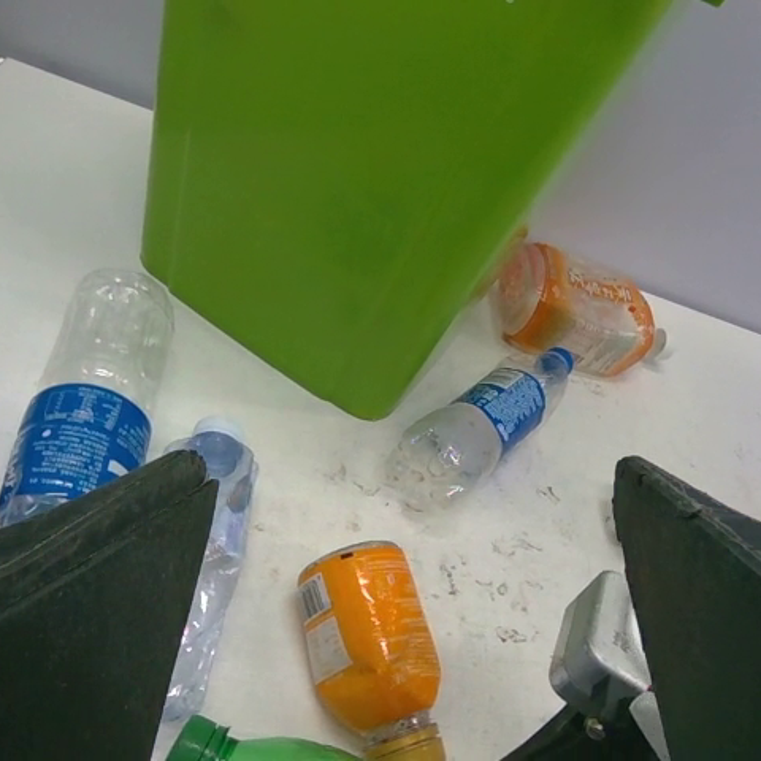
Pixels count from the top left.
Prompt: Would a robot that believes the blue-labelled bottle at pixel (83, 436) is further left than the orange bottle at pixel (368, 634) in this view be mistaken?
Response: no

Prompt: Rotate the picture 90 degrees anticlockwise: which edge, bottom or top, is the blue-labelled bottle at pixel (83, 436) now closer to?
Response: bottom

